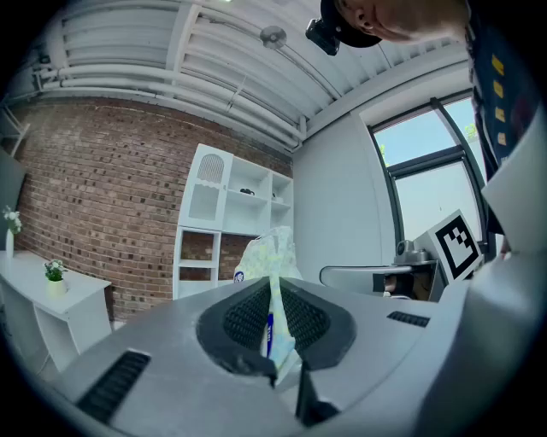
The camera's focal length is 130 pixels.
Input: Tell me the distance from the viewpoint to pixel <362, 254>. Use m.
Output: 1.00 metres
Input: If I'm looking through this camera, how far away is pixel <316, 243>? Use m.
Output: 1.40 metres
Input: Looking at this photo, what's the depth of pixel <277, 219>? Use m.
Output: 1.46 metres
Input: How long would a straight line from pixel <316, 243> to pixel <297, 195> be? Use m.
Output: 0.73 metres
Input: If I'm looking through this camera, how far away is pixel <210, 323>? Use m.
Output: 0.05 metres
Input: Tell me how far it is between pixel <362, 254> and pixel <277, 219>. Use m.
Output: 0.94 metres
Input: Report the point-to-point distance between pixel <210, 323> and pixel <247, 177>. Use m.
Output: 1.42 metres
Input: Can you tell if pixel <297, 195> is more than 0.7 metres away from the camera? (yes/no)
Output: yes
